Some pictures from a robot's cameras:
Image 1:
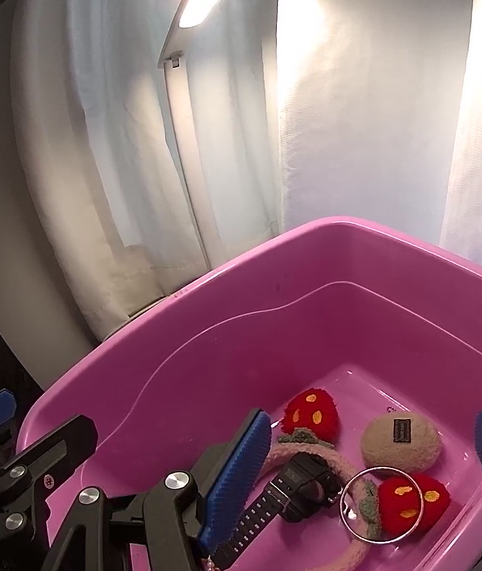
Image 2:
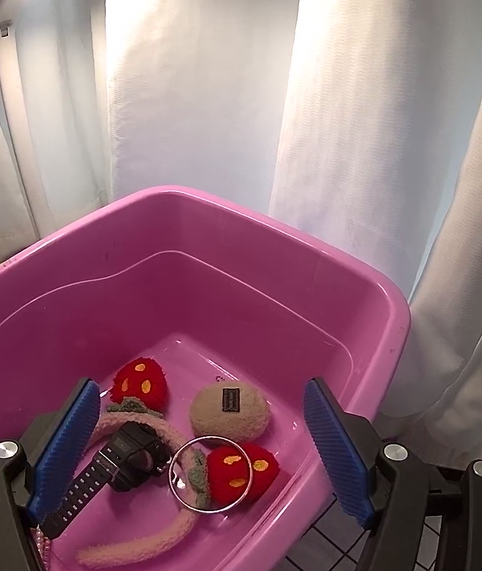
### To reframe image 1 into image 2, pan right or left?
right

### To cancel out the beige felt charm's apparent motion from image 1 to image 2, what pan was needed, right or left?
left

